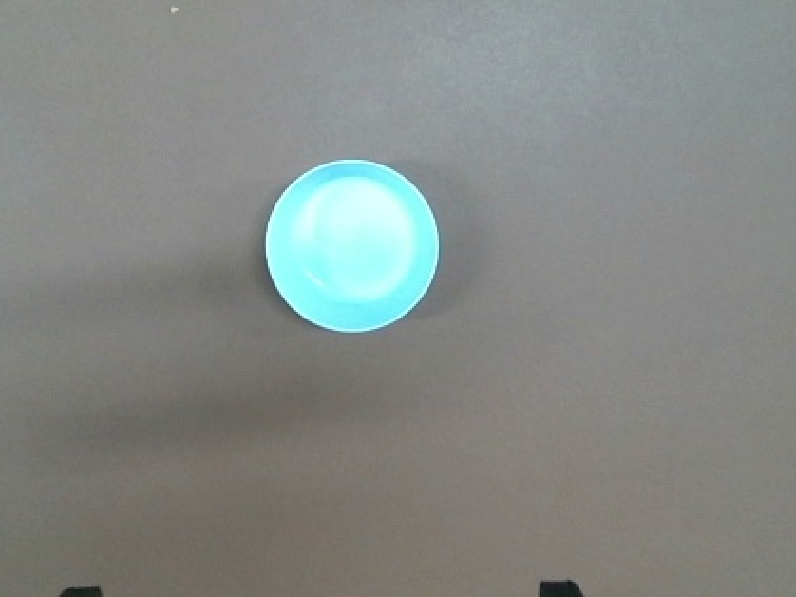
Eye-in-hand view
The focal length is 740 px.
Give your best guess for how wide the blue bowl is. Best guess: 5 inches.
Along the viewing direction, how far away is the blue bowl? It's 22 inches away.
